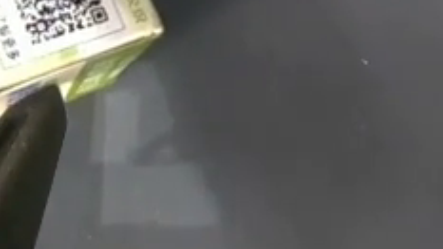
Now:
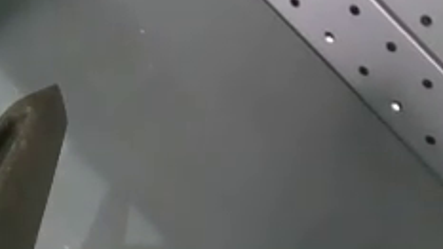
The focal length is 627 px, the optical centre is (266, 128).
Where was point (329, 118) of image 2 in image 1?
out of view
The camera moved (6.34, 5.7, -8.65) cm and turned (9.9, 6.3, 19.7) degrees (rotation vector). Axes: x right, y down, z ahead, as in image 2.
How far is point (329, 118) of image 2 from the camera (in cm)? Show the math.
Match in image 1: out of view, so can't triangulate
Estimated depth: about 33.6 cm
